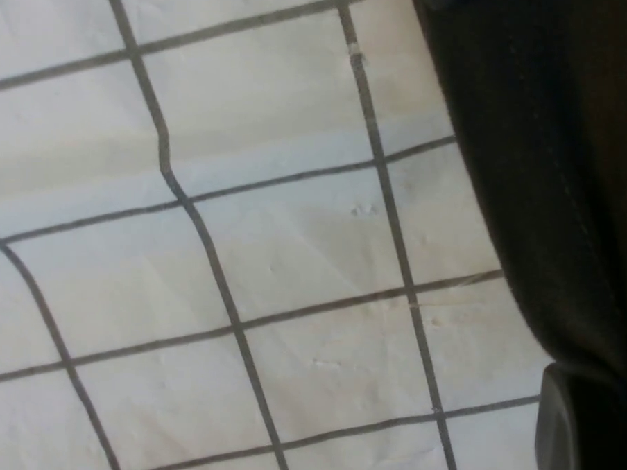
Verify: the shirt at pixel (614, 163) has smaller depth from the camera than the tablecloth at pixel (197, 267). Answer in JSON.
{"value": true}
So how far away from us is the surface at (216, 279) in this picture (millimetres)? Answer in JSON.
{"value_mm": 171}
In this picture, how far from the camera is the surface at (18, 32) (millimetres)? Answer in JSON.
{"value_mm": 155}
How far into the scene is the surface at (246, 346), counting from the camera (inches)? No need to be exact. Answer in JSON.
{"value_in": 7}
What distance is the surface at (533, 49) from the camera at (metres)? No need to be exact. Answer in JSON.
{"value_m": 0.14}
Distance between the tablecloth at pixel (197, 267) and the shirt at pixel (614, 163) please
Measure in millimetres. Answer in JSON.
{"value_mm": 107}
